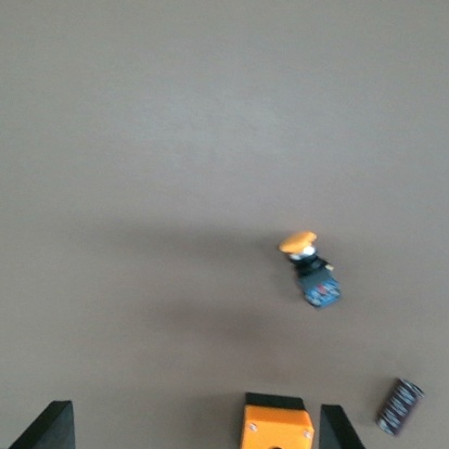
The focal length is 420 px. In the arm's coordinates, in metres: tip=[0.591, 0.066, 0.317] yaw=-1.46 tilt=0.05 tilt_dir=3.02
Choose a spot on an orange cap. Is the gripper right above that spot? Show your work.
Orange cap: at (296, 243)
Spot straight below the gripper: (219, 268)
Error right in the picture ~ 0.083 m
Error up in the picture ~ 0.031 m
Picture right, in the arm's axes = (cos(yaw), sin(yaw)) = (cos(-1.46), sin(-1.46)) = (0.111, -0.994)
Picture up, in the arm's axes = (-sin(yaw), cos(yaw)) = (0.994, 0.111)
Move = error right * picture right + error up * picture up = 0.083 * (0.111, -0.994) + 0.031 * (0.994, 0.111) = (0.040, -0.079) m
New position = tip + move = (0.591, 0.066) + (0.040, -0.079) = (0.631, -0.013) m
Distance to move = sqrt(0.040**2 + (-0.079)**2) = 0.089 m
Lined up (within 0.02 m)? 0.089 >= 0.02, so no
